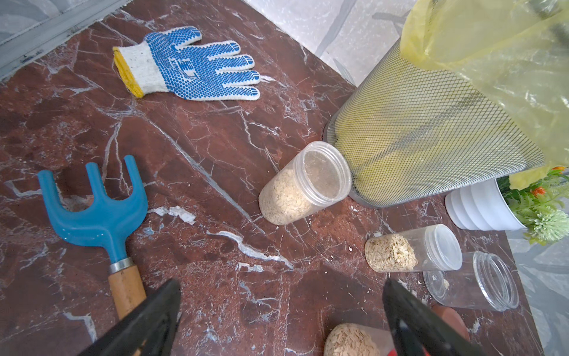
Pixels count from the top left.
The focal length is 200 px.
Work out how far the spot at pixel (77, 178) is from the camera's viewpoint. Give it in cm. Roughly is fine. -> 21cm.
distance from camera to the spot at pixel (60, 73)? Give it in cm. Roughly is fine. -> 24cm.
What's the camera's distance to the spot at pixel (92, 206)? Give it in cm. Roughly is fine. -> 19cm.
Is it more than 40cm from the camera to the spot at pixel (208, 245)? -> Nope.
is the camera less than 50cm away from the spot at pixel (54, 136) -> Yep.
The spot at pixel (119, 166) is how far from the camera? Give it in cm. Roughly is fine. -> 23cm.
